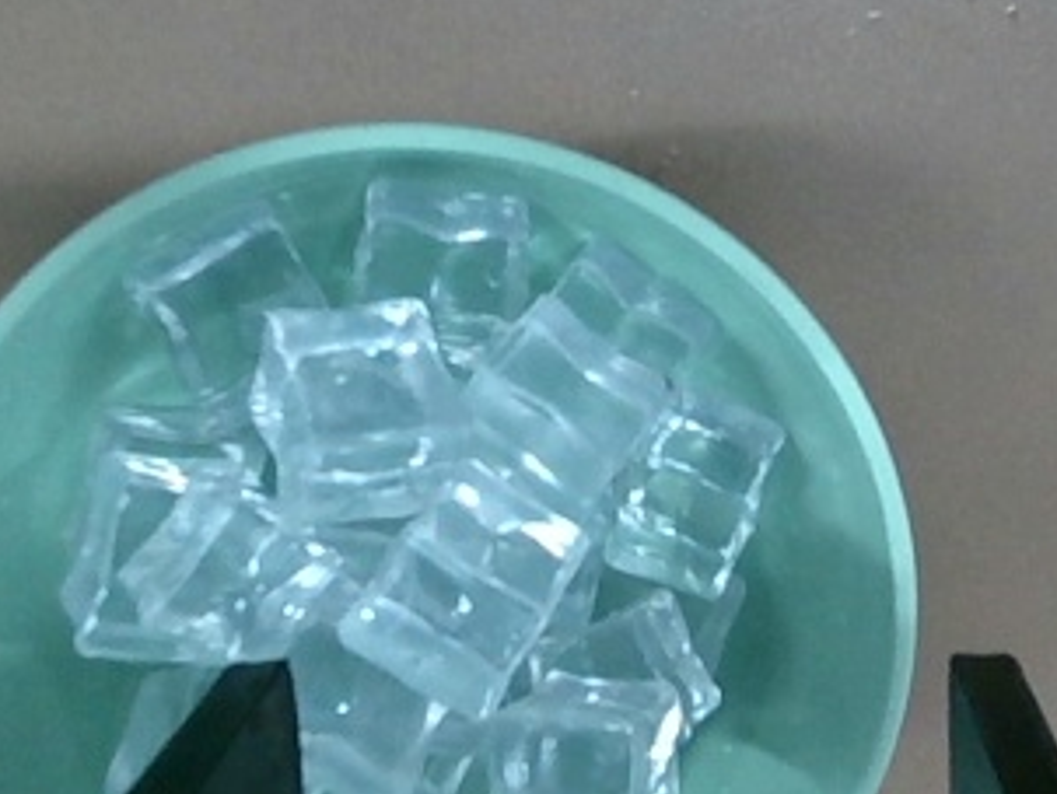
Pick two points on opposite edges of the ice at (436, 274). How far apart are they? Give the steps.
Physical span ≈ 2.4 cm
Endpoints: (354, 260), (527, 290)
Apparent span = √((527 − 354)² + (290 − 260)²) = 176 px
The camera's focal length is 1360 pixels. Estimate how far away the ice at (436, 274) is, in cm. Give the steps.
Depth = focal length × physical span / apparent span = 1360 × 2.4 / 176 = 18.5 cm
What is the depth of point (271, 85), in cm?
22.0
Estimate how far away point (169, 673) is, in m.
0.198
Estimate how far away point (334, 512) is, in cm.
18.4
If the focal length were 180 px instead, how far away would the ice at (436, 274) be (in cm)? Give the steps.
Depth = focal length × physical span / apparent span = 180 × 2.4 / 176 = 2.5 cm
